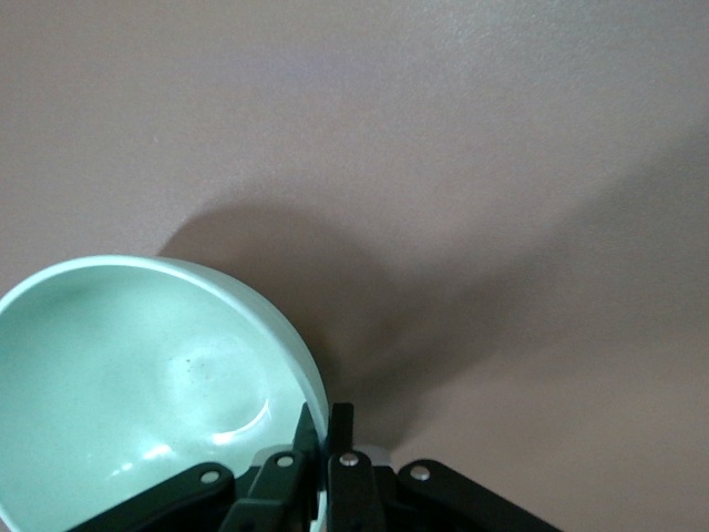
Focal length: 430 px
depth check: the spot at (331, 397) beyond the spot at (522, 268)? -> Yes
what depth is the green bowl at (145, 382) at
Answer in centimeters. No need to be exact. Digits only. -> 18
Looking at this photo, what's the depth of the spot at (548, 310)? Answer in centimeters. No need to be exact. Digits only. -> 17
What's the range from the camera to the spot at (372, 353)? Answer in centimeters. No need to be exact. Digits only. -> 18
